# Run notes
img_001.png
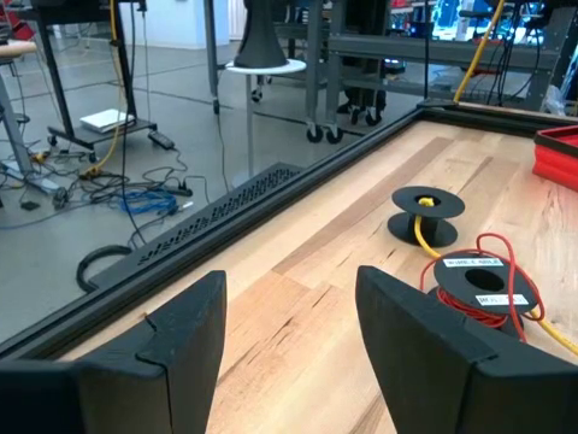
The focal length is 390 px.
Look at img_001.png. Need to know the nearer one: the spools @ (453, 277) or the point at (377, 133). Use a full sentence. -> For the spools @ (453, 277) versus the point at (377, 133), closer to the camera is the spools @ (453, 277).
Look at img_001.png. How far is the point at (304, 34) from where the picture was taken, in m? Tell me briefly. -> The depth of the point at (304, 34) is 3.02 m.
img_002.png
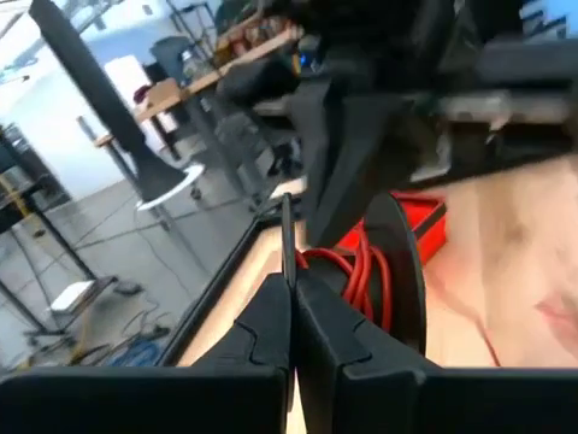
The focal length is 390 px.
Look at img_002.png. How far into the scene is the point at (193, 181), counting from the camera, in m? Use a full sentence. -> The picture puts the point at (193, 181) at a depth of 1.90 m.
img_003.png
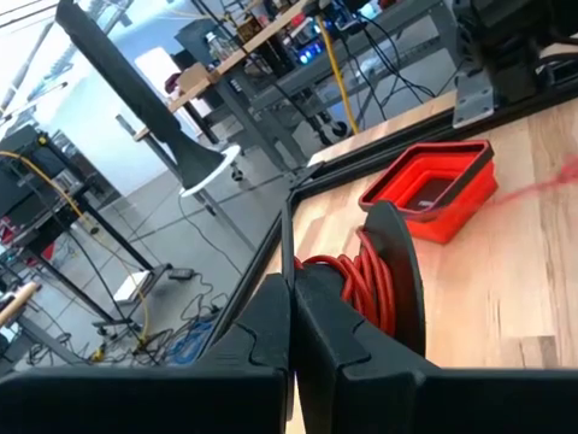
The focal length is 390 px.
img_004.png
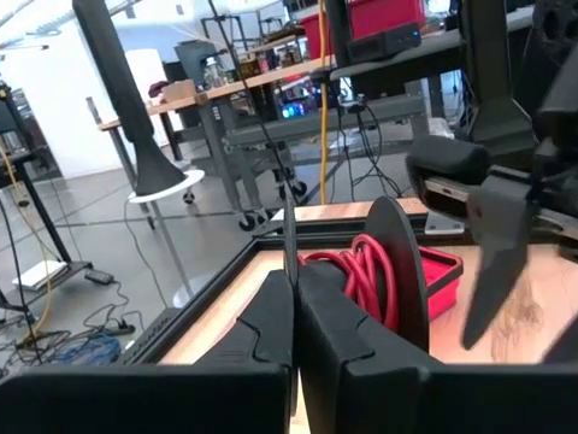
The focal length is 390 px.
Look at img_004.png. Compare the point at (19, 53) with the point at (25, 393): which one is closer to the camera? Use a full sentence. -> Out of the point at (19, 53) and the point at (25, 393), closest to the camera is the point at (25, 393).
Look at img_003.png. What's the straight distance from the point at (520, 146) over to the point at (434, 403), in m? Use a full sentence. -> The vector from the point at (520, 146) to the point at (434, 403) has a length of 0.50 m.
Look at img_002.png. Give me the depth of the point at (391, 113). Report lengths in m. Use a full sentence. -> In camera coordinates, the point at (391, 113) has a depth of 0.17 m.
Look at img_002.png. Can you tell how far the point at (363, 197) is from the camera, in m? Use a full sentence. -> Looking through the camera, the point at (363, 197) is about 0.19 m away.
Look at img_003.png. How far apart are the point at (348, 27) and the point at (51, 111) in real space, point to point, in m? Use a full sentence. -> The distance from the point at (348, 27) to the point at (51, 111) is 5.10 m.
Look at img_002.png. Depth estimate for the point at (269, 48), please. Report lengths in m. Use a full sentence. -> The z-distance from the camera to the point at (269, 48) is 2.14 m.
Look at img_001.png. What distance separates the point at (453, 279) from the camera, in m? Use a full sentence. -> In camera coordinates, the point at (453, 279) has a depth of 0.29 m.
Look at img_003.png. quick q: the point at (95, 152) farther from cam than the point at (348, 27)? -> Yes
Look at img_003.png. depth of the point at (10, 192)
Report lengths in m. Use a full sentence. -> Along the camera's viewing axis, the point at (10, 192) is 2.18 m out.
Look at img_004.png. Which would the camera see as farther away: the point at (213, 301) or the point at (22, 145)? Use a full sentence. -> Of the point at (213, 301) and the point at (22, 145), the one farther from the camera is the point at (22, 145).
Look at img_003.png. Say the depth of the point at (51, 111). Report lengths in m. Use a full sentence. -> The point at (51, 111) appears at a camera distance of 4.78 m.
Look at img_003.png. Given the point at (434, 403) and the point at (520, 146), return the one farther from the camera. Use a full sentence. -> Out of the point at (434, 403) and the point at (520, 146), the one further from the camera is the point at (520, 146).
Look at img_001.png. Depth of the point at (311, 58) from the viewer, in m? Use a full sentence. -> Seen from the camera, the point at (311, 58) lies at a depth of 2.62 m.
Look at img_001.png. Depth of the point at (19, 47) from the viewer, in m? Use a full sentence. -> The point at (19, 47) appears at a camera distance of 1.74 m.
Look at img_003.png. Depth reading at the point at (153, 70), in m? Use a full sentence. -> The point at (153, 70) lies at roughly 4.74 m from the camera.
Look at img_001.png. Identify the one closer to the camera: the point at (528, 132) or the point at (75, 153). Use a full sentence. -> Out of the point at (528, 132) and the point at (75, 153), closest to the camera is the point at (528, 132).
